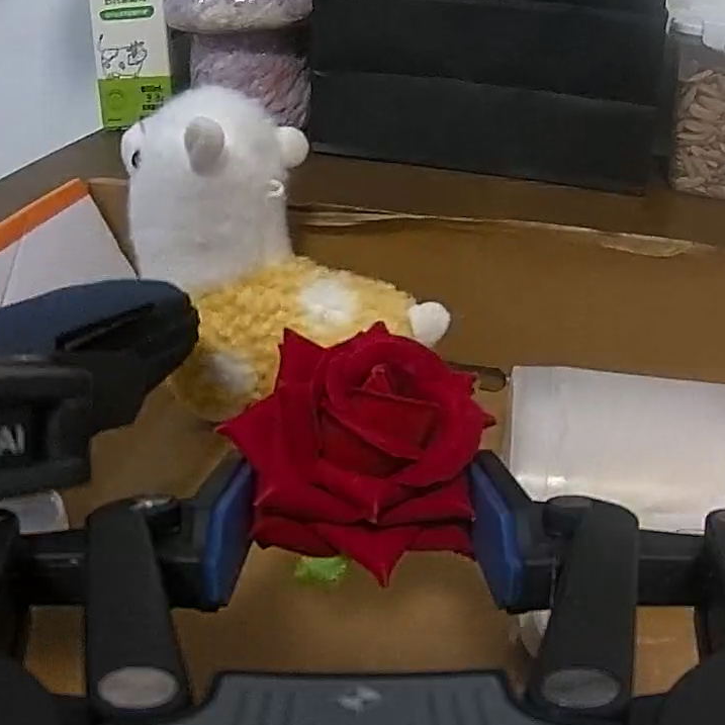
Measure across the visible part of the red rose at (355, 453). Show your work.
Actual size: about 4.4 cm
Edge pixels: (323, 557), (394, 334)
Size in pixels = sqrt((394 - 323)^2 + (557 - 334)^2) = 234 px
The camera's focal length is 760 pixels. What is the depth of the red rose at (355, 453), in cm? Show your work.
Depth = focal length * actual size / size in pixels = 760 * 4.4 / 234 = 14.3 cm
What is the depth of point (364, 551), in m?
0.13
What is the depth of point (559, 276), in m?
0.28
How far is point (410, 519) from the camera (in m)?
0.13
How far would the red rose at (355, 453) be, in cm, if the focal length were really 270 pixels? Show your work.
Depth = focal length * actual size / size in pixels = 270 * 4.4 / 234 = 5.1 cm
